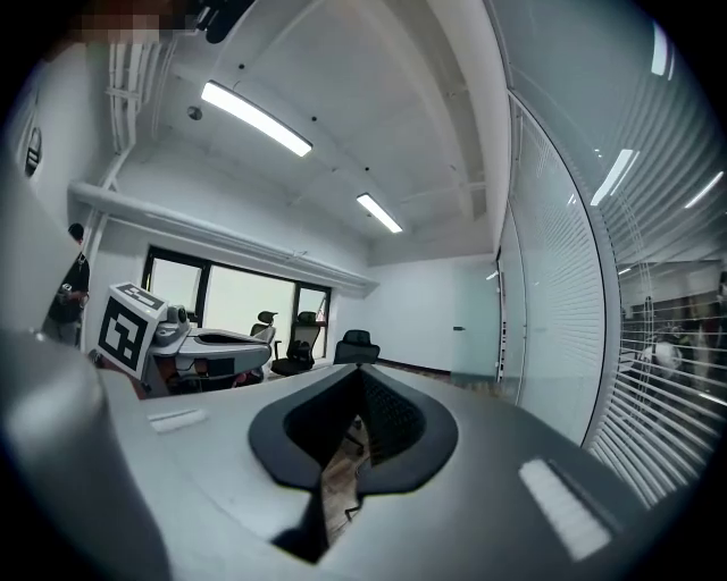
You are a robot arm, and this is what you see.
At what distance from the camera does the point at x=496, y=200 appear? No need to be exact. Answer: 5 ft
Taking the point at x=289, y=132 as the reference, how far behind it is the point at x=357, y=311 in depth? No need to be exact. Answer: 9 ft
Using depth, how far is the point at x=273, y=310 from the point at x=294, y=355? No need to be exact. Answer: 3 ft
